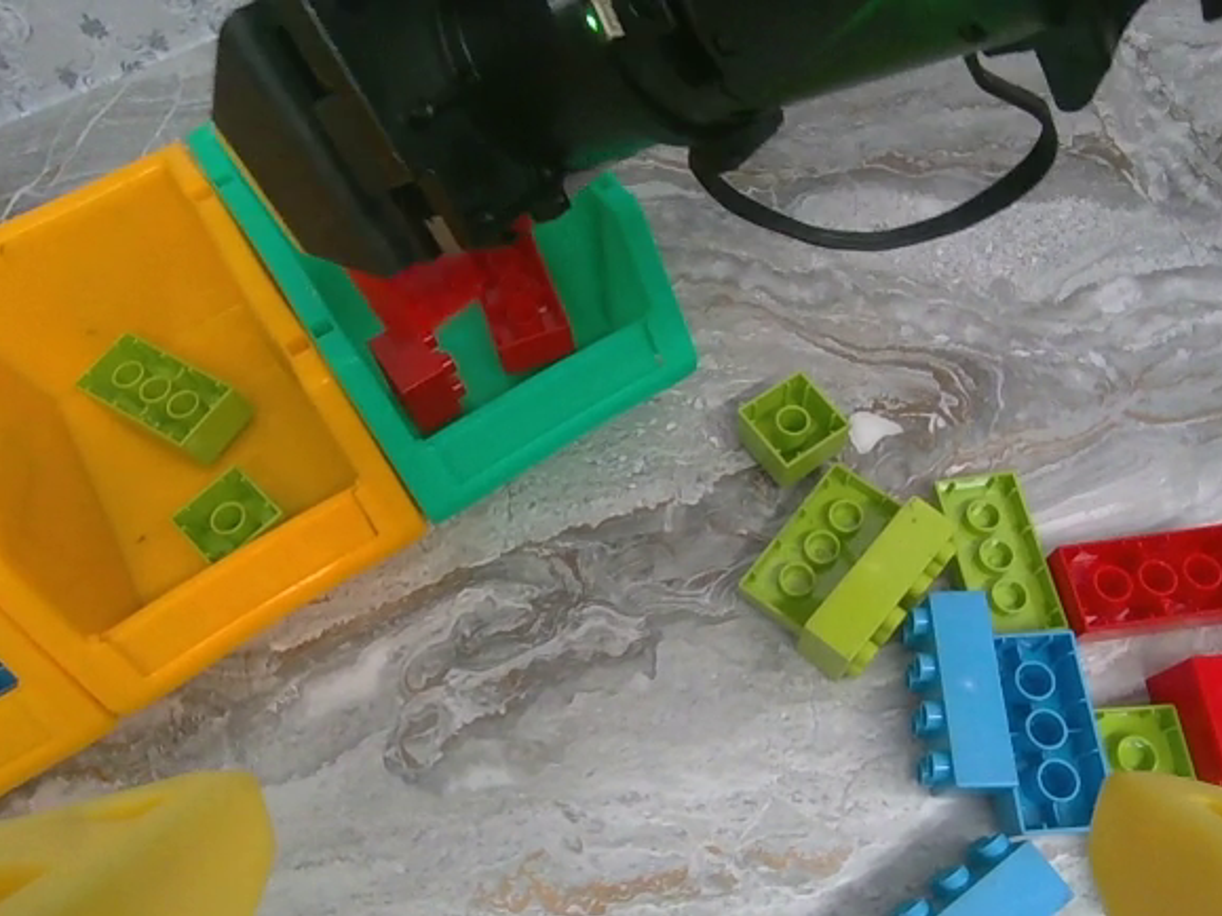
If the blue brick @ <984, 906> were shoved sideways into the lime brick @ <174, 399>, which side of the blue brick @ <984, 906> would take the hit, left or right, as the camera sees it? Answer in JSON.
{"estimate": "left"}
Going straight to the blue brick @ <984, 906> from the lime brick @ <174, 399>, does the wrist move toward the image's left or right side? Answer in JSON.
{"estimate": "right"}
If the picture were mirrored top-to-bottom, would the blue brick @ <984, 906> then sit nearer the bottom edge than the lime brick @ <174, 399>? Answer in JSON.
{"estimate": "no"}
